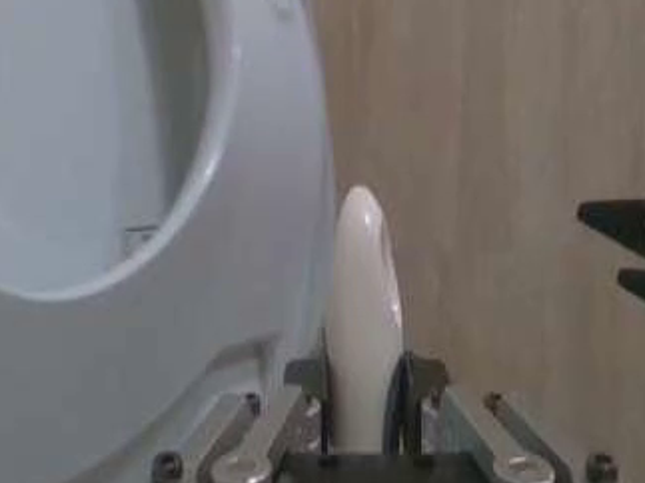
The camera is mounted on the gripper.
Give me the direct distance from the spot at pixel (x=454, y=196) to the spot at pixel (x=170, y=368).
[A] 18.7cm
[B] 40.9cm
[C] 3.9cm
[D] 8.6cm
[B] 40.9cm
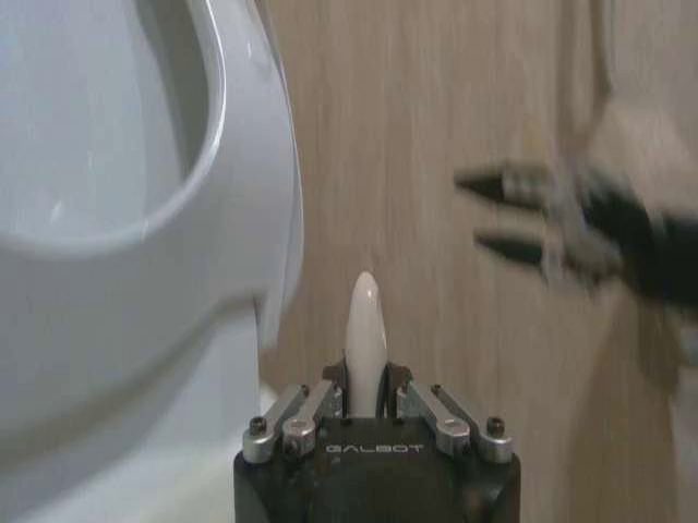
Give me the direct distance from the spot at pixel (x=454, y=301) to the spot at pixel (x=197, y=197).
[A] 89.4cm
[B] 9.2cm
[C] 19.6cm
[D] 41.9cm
[D] 41.9cm
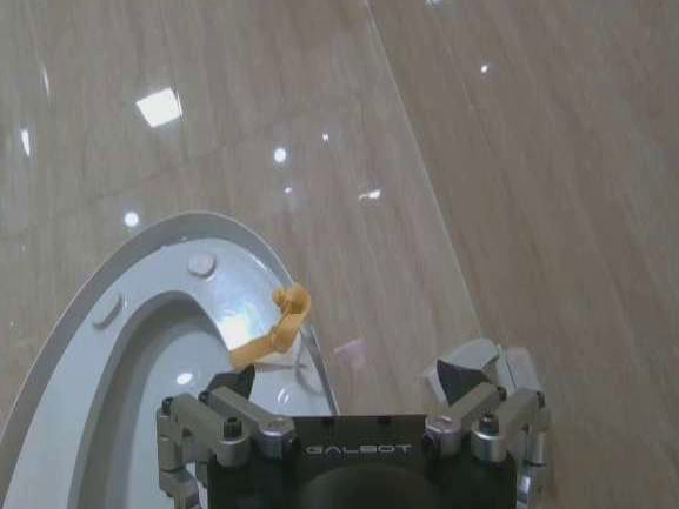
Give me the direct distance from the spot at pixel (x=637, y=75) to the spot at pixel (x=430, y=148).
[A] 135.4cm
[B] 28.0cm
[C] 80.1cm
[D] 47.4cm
[D] 47.4cm
